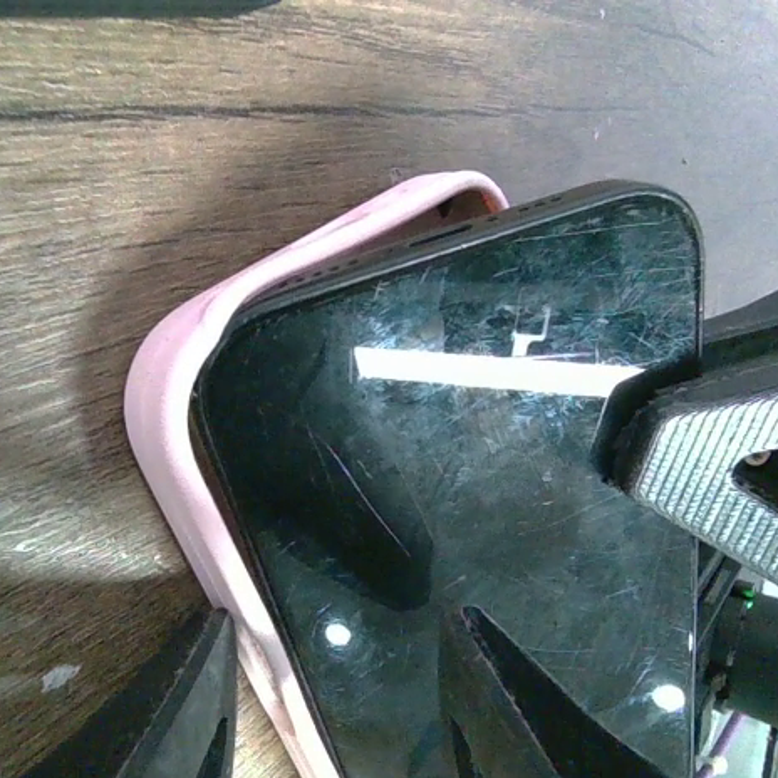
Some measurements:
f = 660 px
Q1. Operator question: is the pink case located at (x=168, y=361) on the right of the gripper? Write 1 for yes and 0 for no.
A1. 0

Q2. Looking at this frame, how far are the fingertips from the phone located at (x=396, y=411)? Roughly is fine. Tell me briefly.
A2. The Euclidean distance from the gripper fingertips to the phone located at (x=396, y=411) is 4 centimeters.

